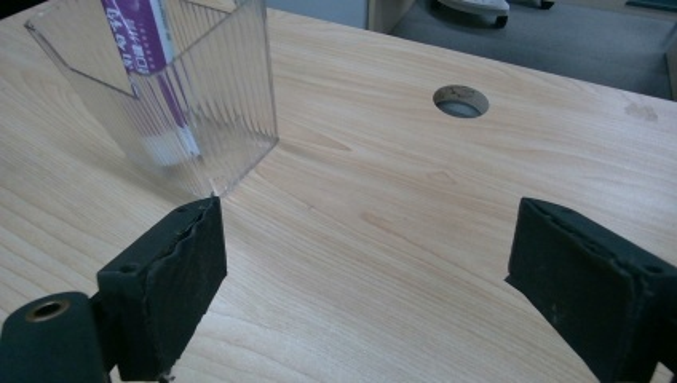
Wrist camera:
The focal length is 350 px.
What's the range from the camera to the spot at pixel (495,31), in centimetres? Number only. 154.0
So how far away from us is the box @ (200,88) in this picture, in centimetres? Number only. 18.4
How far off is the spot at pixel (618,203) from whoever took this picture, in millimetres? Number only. 242
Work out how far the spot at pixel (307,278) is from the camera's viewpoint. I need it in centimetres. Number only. 21.0
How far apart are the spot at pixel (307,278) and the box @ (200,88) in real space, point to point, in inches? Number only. 4.9
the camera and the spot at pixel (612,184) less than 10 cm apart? no
